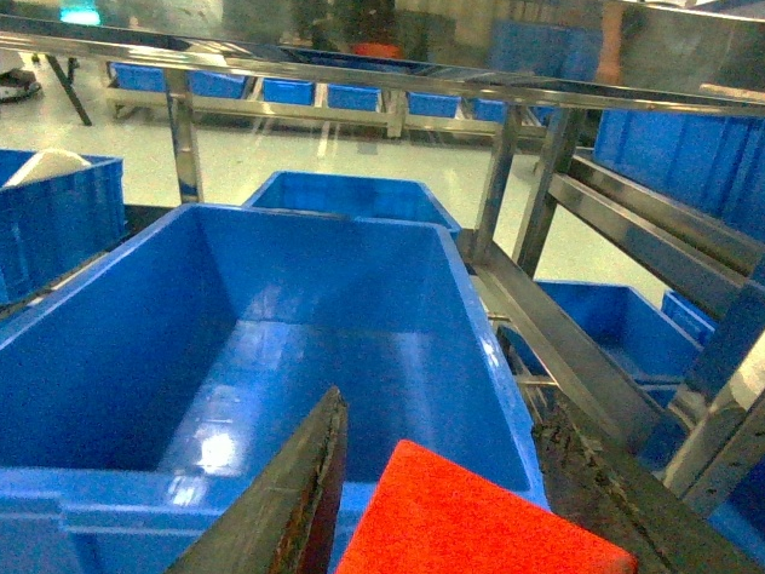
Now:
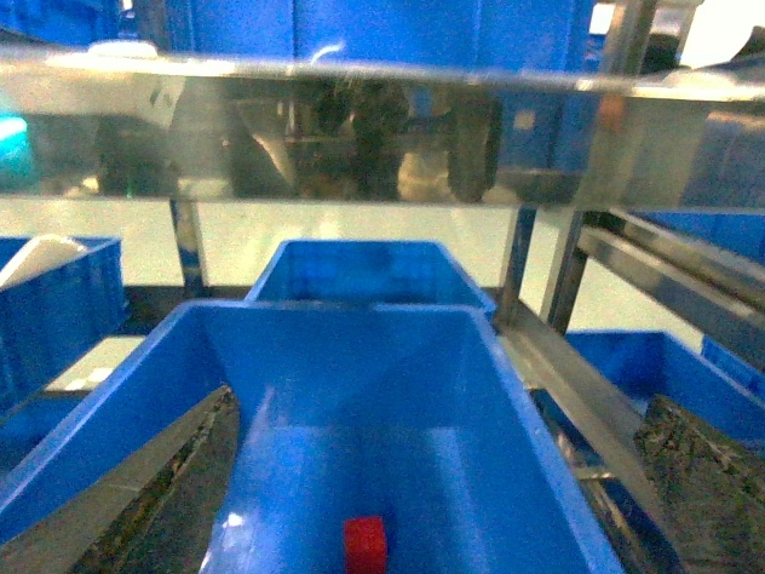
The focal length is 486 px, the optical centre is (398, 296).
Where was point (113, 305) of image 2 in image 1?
[114, 218]
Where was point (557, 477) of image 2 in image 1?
[482, 331]
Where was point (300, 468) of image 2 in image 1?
[281, 353]
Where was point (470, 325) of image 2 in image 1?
[435, 239]
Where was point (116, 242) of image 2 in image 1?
[118, 161]
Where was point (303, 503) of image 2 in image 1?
[282, 378]
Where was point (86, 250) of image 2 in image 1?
[91, 164]
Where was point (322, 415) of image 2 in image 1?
[303, 315]
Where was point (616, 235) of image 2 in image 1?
[587, 185]
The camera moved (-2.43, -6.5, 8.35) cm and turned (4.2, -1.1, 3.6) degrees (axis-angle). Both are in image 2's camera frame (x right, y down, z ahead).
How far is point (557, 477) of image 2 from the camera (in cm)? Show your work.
In image 1: (482, 331)
Lens distortion: small
Without the rotation = (482, 331) rotated by (-4.2, 1.1, -3.6) degrees = (496, 362)
Disparity in y = 362 − 477 = -115 px
Pixels from centre = 362 − 296 = 66 px
Depth = (focal length × move down − pixels from centre × move ahead) / disparity = (486 × (-6.5) − 66 × 8.35) / (-115) = (-3159 − 551.1) / (-115) = -3710.1 / (-115) = 32.3 cm
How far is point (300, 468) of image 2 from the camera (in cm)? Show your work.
In image 1: (281, 353)
Lens distortion: small
Without the rotation = (281, 353) rotated by (-4.2, 1.1, -3.6) degrees = (294, 396)
Disparity in y = 396 − 468 = -72 px
Pixels from centre = 396 − 296 = 100 px
Depth = (focal length × move down − pixels from centre × move ahead) / disparity = (486 × (-6.5) − 100 × 8.35) / (-72) = (-3159 − 835) / (-72) = -3994 / (-72) = 55.5 cm
